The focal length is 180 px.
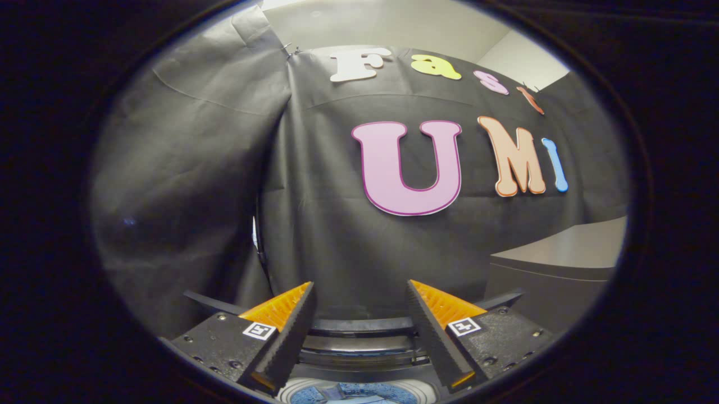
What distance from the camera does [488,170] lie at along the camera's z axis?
0.404m

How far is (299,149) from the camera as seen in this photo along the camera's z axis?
0.414 metres

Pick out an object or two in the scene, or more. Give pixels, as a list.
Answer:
- grey cabinet (561, 264)

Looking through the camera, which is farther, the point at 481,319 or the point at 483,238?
the point at 483,238

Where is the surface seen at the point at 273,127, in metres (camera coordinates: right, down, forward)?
(-0.240, -0.247, 0.394)

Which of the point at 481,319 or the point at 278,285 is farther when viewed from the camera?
the point at 278,285

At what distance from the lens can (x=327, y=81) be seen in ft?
1.447

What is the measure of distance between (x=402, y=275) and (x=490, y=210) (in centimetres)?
29.1

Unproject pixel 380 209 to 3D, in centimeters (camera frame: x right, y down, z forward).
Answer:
(3.3, 0.1, 40.4)

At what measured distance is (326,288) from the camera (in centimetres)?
38.4

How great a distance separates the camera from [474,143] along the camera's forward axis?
0.412 meters

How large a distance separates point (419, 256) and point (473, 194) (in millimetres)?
220

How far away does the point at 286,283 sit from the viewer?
0.378 meters

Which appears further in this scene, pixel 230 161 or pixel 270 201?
pixel 270 201

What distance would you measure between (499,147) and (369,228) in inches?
18.19

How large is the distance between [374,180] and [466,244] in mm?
283

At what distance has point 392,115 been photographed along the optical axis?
0.425 meters

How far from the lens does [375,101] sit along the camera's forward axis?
430mm
